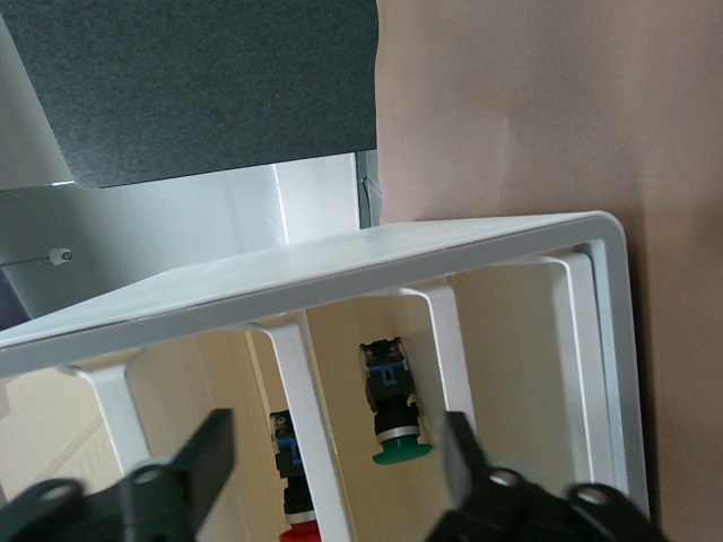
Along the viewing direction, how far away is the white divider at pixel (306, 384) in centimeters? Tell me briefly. Maybe 17.7 centimeters.
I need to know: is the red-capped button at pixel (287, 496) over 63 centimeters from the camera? Nope.
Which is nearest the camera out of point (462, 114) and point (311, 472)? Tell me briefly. Should be point (311, 472).
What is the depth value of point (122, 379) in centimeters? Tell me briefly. I'd estimate 16.3 centimeters.
